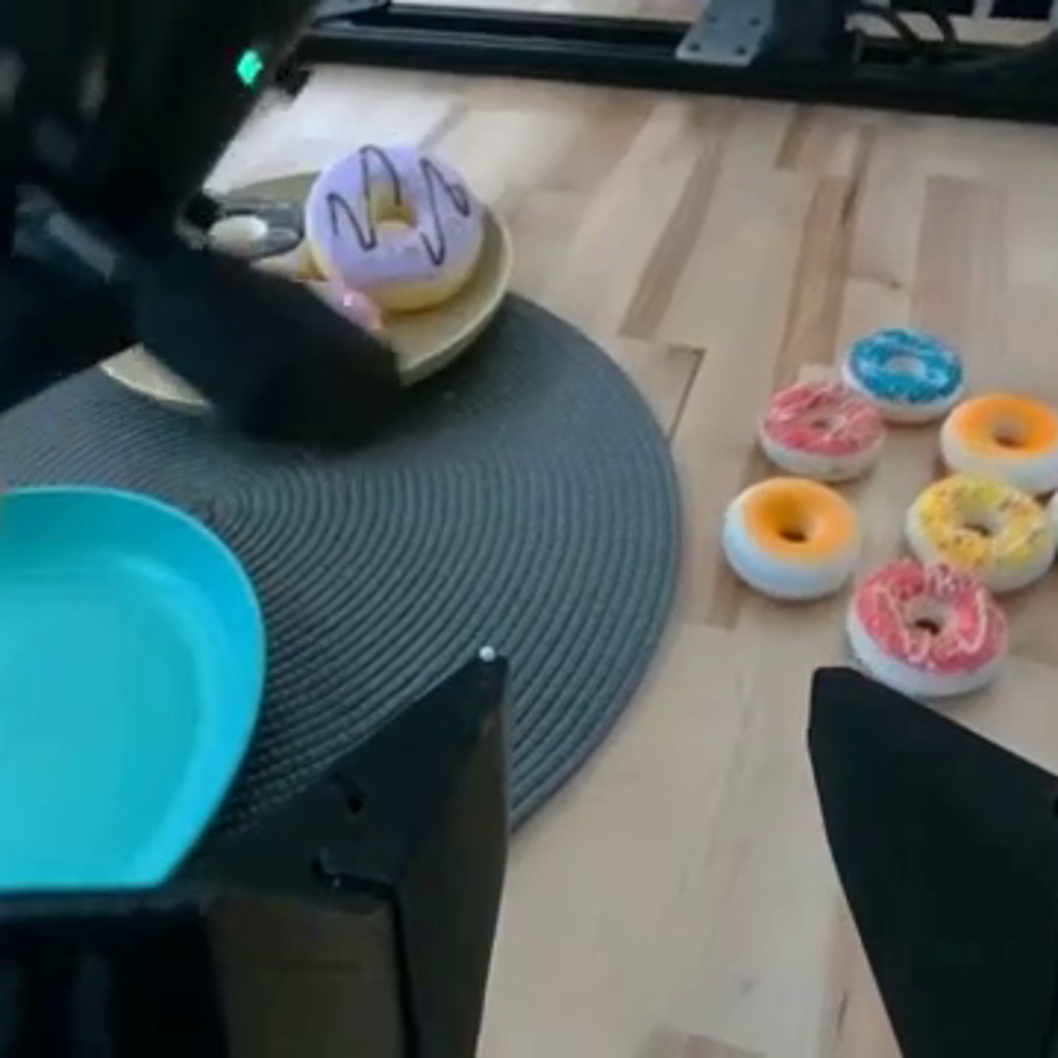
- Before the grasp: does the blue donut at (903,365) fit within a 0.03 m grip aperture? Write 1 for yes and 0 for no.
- 0
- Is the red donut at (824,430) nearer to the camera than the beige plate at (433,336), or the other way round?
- The red donut.
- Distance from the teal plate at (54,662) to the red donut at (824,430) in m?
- About 0.289 m.
